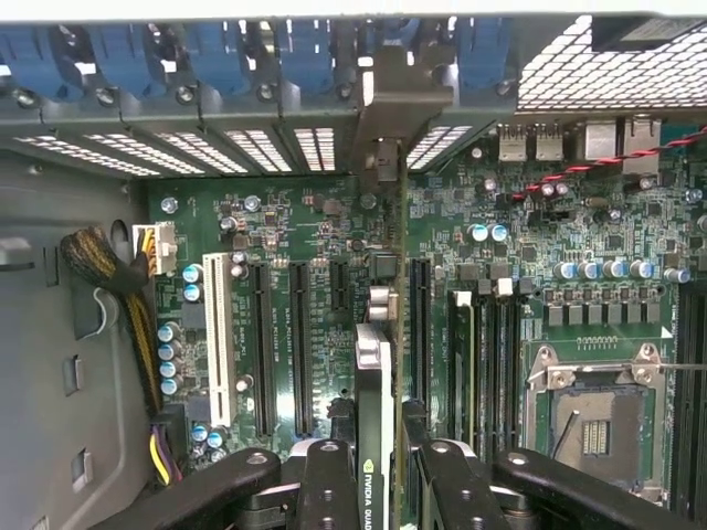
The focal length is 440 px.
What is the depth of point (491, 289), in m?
0.209
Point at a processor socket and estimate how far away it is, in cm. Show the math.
Pixel: (597, 424)
Edge pixels: (524, 422), (664, 422)
Apparent size = 664 - 524 = 140 px
Real size: about 7.8 cm
Depth = focal length * real size / apparent size = 440 * 7.8 / 140 = 24.5 cm
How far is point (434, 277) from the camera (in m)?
0.225
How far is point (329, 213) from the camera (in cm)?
22.1
